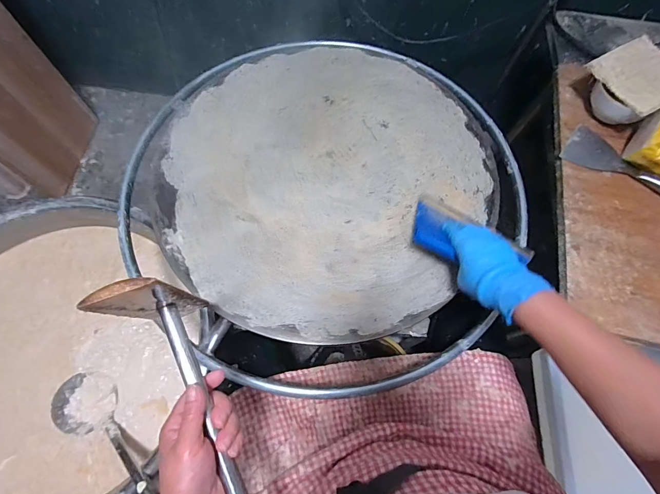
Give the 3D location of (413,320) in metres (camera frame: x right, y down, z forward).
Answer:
(0.122, 0.107, 0.504)

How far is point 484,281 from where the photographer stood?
0.415 m

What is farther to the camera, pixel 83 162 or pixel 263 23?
pixel 83 162

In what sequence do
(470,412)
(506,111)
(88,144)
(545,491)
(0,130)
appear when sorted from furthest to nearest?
(88,144), (506,111), (0,130), (470,412), (545,491)

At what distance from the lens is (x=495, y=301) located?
0.403 metres

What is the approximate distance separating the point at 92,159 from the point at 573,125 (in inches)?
54.56

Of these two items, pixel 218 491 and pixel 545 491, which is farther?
pixel 545 491

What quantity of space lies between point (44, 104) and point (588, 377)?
140.6 centimetres

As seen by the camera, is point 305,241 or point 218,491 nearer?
point 218,491

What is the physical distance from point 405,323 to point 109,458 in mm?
580

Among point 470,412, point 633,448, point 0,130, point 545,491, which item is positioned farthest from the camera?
point 0,130

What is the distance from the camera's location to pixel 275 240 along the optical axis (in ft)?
1.780

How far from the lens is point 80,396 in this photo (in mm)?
672

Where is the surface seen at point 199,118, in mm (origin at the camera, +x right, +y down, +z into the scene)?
(-232, -231, 622)

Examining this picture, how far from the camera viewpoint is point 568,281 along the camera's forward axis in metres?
0.551

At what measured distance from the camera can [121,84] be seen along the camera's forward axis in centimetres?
128.7

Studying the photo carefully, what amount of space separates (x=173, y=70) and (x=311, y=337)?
3.876ft

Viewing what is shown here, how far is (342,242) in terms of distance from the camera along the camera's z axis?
0.543m

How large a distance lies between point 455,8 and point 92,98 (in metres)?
1.283

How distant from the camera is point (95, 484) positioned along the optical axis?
620 millimetres

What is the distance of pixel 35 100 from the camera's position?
1.003m

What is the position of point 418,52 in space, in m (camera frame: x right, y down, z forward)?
(0.264, -0.583, 1.024)

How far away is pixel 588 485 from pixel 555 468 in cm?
7.4
